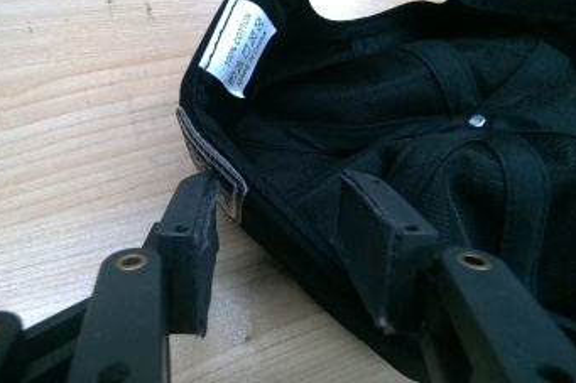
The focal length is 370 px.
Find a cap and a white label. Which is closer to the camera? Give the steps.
Cap: at (429, 105), depth ≈ 15.3 cm
White label: at (239, 34), depth ≈ 11.1 cm
Comparison: 11.1 < 15.3
Closer: white label
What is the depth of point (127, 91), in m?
0.178
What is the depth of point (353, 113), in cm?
15.7
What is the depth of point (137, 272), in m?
0.065
